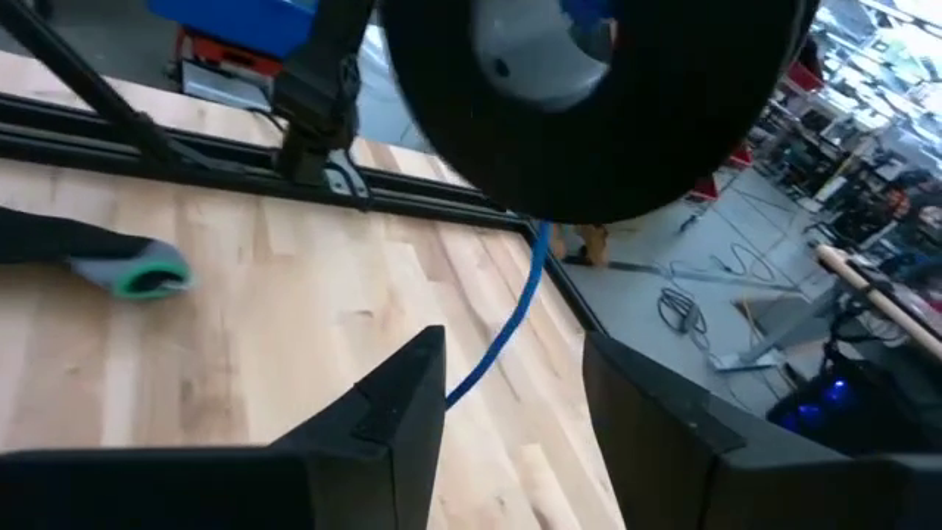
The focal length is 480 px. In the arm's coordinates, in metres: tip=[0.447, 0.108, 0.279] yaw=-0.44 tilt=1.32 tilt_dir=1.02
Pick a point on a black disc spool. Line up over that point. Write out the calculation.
Black disc spool: at (589, 89)
Spot straight below the gripper: (519, 348)
Offset right in the image ≈ -0.016 m, after correcting for the viewing angle (in raw pixels, the point is right of the landing spot)
Offset up in the image ≈ 0.001 m
Image right, in the arm's axes = (cos(yaw), sin(yaw)) = (cos(-0.44), sin(-0.44)) = (0.905, -0.426)
Image up, in the arm's axes = (-sin(yaw), cos(yaw)) = (0.426, 0.905)
Move = offset right × image right + offset up × image up = -0.016 × (0.905, -0.426) + 0.001 × (0.426, 0.905) = (-0.014, 0.008) m
New position = tip + move = (0.447, 0.108) + (-0.014, 0.008) = (0.433, 0.116) m
Distance to move = √((-0.014)² + 0.008²) = 0.016 m
Lined up already (within 0.02 m)? 0.016 < 0.02, so yes
